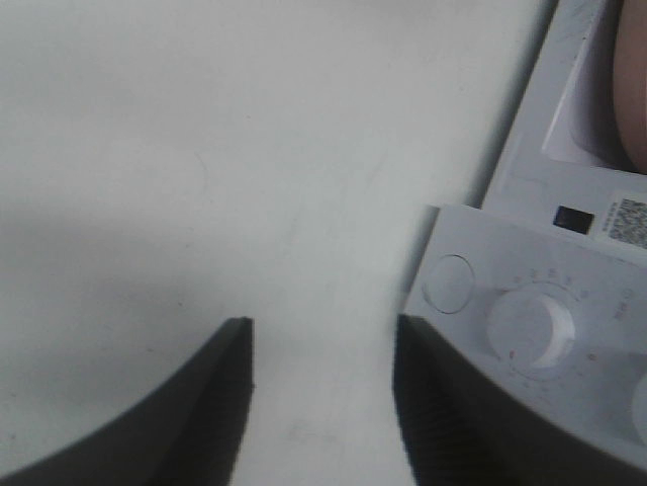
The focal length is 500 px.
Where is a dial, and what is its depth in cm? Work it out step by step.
Position in the image: (532, 328)
Endpoints: (507, 359), (552, 298)
Span in pixels = √((552 − 507)² + (359 − 298)²) = 76 px
Real span ≈ 3.7 cm
Distance from the camera = focal length × real span / span in pixels = 500 × 3.7 / 76 = 24.3 cm
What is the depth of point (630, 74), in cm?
28.7
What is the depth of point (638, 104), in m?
0.289
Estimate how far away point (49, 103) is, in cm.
22.0
